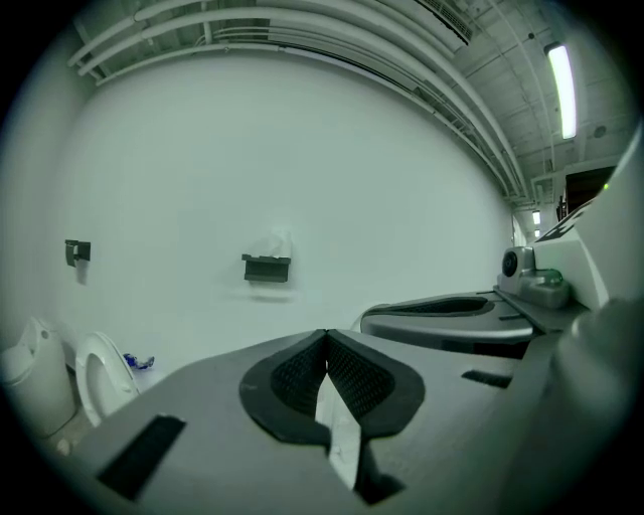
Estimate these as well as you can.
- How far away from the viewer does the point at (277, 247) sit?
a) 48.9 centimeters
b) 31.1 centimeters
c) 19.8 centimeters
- a
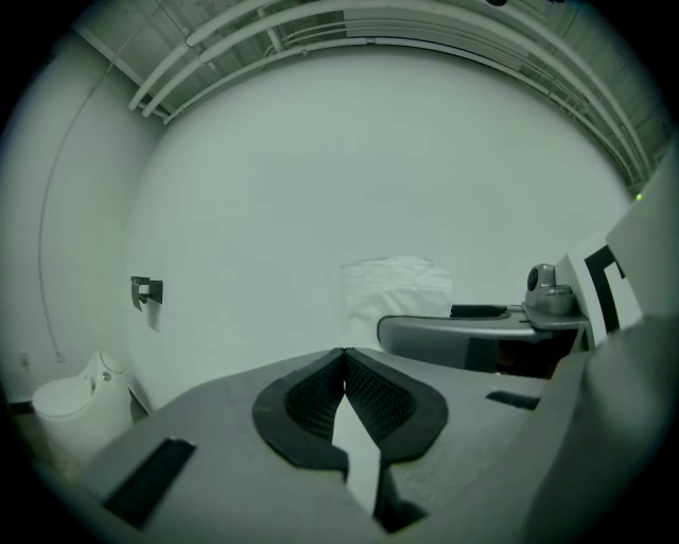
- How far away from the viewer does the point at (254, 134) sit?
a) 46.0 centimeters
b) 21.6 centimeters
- a
